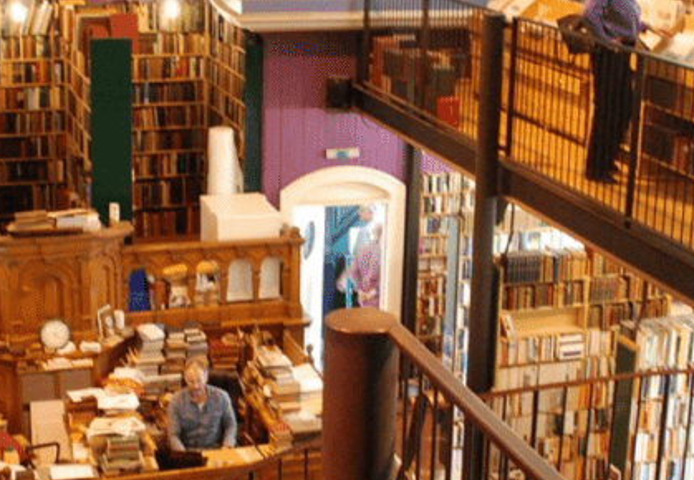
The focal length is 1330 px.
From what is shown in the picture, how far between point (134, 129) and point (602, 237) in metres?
6.74

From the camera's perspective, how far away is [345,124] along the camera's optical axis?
478 inches

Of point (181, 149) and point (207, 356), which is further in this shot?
point (181, 149)

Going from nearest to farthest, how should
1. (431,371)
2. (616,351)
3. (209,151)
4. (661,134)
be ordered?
(431,371) < (661,134) < (616,351) < (209,151)

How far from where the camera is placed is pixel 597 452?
9807 millimetres

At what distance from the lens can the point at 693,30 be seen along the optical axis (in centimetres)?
890

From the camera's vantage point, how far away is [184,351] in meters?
10.2

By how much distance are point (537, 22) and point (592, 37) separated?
912 mm

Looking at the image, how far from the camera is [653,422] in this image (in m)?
9.01

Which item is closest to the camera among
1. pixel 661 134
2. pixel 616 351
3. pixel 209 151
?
pixel 661 134

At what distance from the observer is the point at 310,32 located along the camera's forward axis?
1170cm

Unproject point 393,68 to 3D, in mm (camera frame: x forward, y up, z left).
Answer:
(11106, 1431, -387)

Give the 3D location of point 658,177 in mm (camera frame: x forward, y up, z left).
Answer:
(7691, 359, -1795)

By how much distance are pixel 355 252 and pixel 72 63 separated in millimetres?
3256

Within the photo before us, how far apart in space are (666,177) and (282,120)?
4917 mm

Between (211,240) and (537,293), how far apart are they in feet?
8.70

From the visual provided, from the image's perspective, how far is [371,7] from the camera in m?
11.5

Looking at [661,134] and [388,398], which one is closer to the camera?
[388,398]

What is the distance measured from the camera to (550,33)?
8.99 meters

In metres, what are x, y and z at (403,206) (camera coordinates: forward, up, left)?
(12.33, 0.32, -0.52)

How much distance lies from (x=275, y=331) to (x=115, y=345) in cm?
133

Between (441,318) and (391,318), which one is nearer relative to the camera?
(391,318)

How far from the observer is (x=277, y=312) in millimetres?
10774
